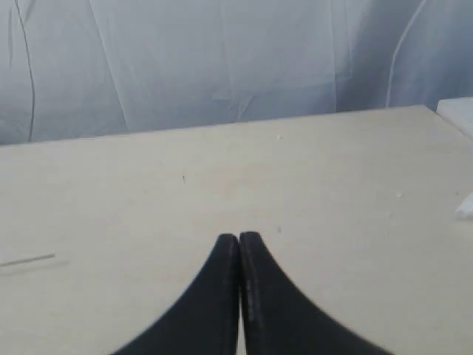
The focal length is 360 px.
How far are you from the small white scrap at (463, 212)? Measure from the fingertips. About 15.3 inches.
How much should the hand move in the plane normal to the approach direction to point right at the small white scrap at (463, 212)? Right 10.2 inches; down 4.9 inches.
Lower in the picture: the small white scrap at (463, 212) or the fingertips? The fingertips.
